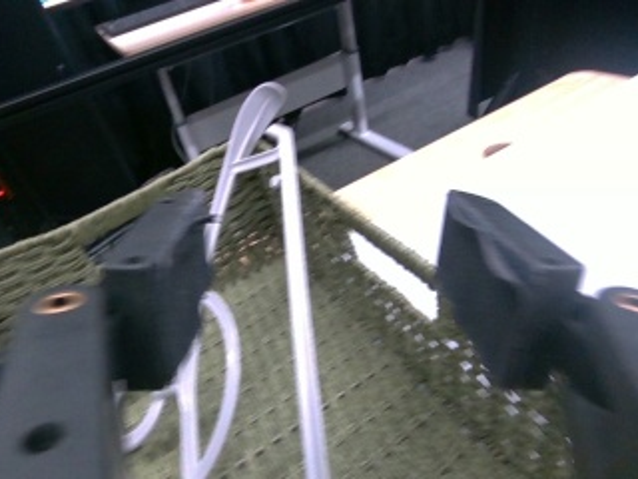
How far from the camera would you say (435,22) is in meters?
2.402

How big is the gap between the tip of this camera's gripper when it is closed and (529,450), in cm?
17.6

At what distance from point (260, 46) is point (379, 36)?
2.657 feet

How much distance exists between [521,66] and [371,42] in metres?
1.021

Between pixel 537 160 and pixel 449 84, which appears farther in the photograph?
pixel 449 84

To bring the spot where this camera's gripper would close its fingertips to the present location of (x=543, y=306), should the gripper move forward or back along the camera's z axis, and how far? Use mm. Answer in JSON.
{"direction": "back", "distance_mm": 39}

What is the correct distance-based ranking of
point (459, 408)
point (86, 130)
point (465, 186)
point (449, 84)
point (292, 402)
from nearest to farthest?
point (459, 408) → point (292, 402) → point (465, 186) → point (86, 130) → point (449, 84)

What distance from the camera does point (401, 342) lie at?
288 millimetres

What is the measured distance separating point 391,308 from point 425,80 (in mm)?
2275

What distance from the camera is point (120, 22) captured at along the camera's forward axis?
1.263 m

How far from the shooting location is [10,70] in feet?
4.231

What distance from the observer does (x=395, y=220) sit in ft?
1.444

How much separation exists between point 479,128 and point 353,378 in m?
0.415

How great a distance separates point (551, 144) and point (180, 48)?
0.801m

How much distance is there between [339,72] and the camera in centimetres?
188.2

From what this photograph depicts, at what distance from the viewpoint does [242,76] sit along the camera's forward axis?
5.734ft

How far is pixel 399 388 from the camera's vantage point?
0.953 feet

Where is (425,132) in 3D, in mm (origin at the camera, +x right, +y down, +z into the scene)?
(449, -451, 1859)

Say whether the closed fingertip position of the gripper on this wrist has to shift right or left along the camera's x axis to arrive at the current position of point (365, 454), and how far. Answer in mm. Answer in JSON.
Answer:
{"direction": "right", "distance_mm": 24}

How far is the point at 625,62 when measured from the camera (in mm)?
1149

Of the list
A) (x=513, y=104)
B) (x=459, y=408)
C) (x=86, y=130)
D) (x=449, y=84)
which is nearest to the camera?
(x=459, y=408)

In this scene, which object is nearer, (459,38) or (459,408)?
(459,408)

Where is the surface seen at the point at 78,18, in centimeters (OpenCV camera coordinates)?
(-87.5, -80.3, 151.9)

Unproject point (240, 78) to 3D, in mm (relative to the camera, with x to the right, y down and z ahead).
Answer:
(-322, -653, 1746)

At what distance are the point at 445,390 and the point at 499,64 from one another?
144.8cm

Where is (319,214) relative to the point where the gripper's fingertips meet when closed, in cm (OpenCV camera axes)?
(-0.3, -2.0, 19.6)

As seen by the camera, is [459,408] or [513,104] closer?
[459,408]
